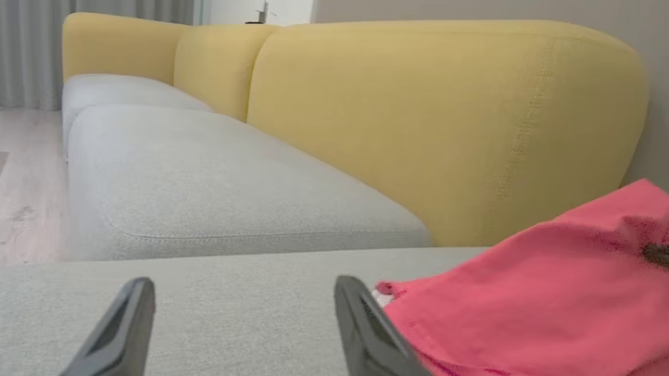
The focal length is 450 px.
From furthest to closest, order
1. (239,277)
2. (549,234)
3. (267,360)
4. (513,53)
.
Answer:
(513,53) → (239,277) → (549,234) → (267,360)

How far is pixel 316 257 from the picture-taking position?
0.484 m

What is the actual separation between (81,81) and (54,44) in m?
1.321

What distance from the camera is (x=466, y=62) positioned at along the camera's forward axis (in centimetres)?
87.0

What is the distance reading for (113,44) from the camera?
252.4 cm

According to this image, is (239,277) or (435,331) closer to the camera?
(435,331)

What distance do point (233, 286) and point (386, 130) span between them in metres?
0.697

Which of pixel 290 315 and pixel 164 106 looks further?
pixel 164 106

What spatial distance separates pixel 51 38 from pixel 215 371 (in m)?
3.571

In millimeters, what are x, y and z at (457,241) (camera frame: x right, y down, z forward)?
(208, 95, 835)

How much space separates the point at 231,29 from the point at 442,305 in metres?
1.873

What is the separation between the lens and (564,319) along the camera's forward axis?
283 millimetres

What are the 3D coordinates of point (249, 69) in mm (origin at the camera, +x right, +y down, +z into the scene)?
(-314, -430, 1704)

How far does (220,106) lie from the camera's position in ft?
6.152

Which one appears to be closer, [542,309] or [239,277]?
[542,309]

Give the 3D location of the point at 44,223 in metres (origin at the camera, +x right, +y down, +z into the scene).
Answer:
(-0.894, 0.098, 1.267)

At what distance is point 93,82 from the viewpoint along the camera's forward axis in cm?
196.4

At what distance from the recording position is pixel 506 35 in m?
0.842

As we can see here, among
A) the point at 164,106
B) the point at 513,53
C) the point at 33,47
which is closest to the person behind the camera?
the point at 513,53

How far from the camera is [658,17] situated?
0.903m

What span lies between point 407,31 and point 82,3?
295.7 centimetres

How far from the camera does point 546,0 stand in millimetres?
1095

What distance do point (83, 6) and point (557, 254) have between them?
3.621 meters
